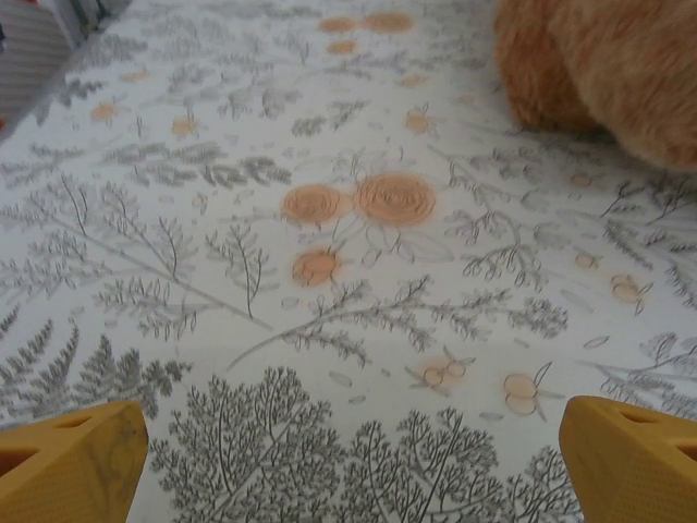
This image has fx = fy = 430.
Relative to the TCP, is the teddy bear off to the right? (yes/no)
yes
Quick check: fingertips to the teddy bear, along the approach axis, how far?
Something like 0.122 m.
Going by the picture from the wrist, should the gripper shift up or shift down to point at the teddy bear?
Camera frame says up.
